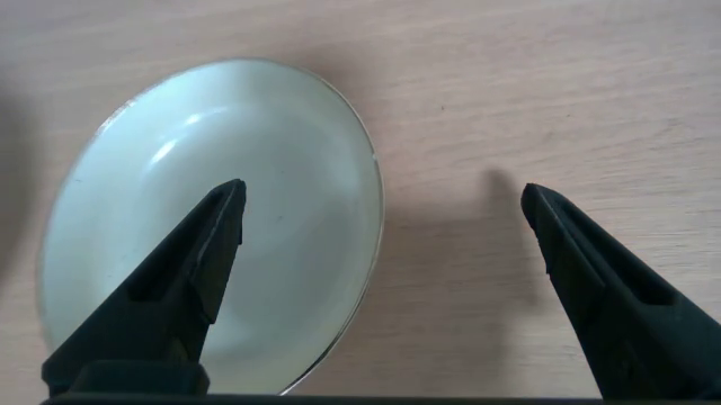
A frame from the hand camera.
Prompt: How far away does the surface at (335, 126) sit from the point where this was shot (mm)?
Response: 160 millimetres

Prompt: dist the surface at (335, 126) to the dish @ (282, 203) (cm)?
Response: 4.3 centimetres

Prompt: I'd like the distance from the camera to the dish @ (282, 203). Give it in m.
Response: 0.171 metres

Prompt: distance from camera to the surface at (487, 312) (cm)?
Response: 13.9 centimetres

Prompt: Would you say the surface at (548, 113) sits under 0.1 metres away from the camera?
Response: nope

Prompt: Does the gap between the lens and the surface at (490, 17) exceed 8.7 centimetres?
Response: yep

